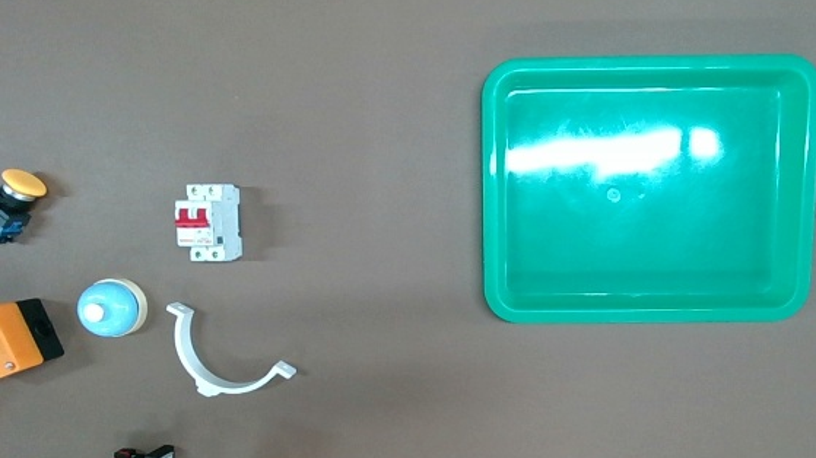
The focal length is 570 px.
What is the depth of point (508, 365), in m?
0.619
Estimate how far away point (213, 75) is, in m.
0.586
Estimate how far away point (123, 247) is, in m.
0.613
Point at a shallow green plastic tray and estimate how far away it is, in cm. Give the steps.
Location: (650, 183)
Opposite edges: (483, 190), (814, 187)
Size in the image = √((814 - 483)² + (190 - 187)²) = 331 px
Real size ≈ 33.2 cm
Distance from the camera = focal length × real size / size in the image = 570 × 33.2 / 331 = 57.2 cm
